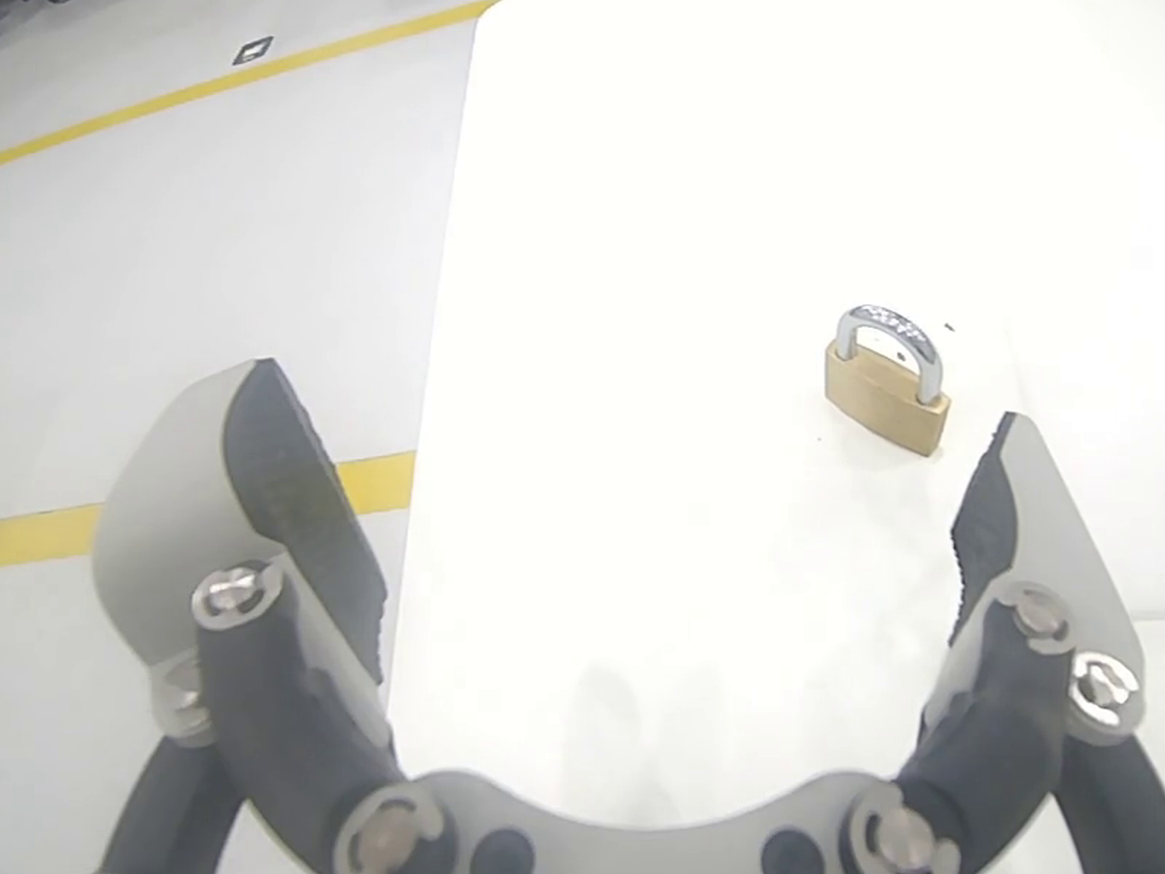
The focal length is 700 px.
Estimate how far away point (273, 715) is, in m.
0.068
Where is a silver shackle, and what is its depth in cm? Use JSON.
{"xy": [858, 319], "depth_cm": 21.6}
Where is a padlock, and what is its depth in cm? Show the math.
Location: (891, 399)
Edges: (830, 345), (949, 404)
Size in pixels = √((949 − 830)² + (404 − 345)²) = 133 px
Physical size ≈ 4.2 cm
Depth = focal length × physical size ÷ size in pixels = 700 × 4.2 ÷ 133 = 22.1 cm
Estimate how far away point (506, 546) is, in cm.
26.0
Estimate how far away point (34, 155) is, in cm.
202.3
